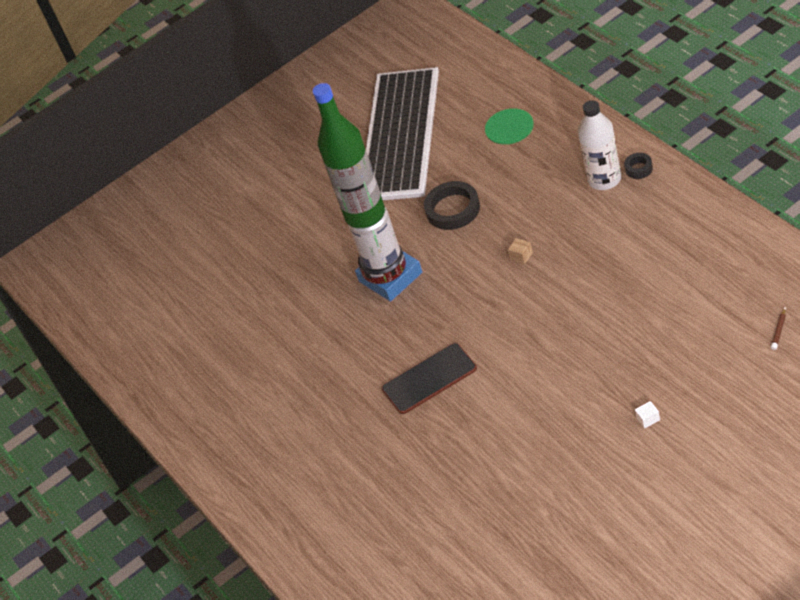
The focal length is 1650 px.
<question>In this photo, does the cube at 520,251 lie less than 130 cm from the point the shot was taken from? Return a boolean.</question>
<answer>false</answer>
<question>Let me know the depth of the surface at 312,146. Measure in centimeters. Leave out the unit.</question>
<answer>336</answer>
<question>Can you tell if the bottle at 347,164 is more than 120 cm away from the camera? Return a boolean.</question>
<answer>true</answer>
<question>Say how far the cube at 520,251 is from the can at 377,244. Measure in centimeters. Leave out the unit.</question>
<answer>27</answer>
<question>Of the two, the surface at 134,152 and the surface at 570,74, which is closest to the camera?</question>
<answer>surface at 134,152</answer>
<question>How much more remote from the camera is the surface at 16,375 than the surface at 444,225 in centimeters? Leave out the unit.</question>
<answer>115</answer>
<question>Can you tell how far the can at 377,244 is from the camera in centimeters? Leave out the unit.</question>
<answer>295</answer>
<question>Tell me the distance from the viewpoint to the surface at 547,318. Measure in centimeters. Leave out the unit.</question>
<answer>292</answer>
